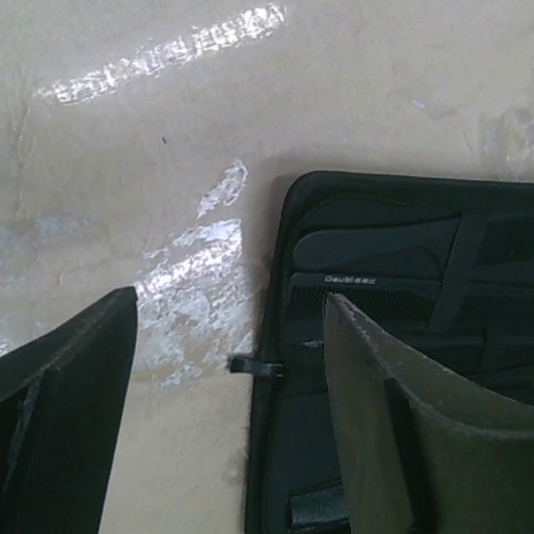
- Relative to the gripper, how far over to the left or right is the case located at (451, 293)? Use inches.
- 4.7 inches right.
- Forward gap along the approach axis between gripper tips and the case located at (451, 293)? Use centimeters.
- Roughly 8.3 centimeters.
